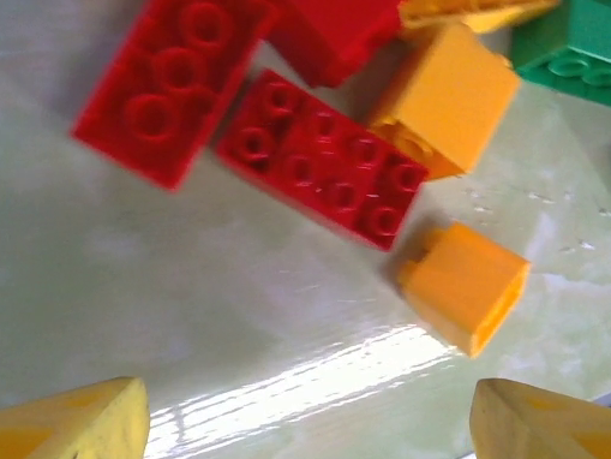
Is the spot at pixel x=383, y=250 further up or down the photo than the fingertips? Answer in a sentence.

The spot at pixel x=383, y=250 is further up in the photo.

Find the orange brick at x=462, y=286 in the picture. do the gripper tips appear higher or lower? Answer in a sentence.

The gripper tips are lower in the picture.

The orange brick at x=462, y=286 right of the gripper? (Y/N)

Y

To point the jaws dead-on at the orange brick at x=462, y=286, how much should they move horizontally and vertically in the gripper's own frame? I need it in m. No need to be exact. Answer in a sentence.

To center the orange brick at x=462, y=286 on the tool axis, the gripper moves 0.05 m to the right and 0.02 m down.

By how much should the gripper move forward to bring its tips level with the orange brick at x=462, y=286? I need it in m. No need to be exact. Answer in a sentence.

Depth-wise, along the approach, the orange brick at x=462, y=286 lies in front of the fingers by 0.06 m.

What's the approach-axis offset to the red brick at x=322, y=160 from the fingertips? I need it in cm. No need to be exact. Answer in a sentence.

In the pointing direction, the distance still to close between the jaws and the red brick at x=322, y=160 is 7 cm.

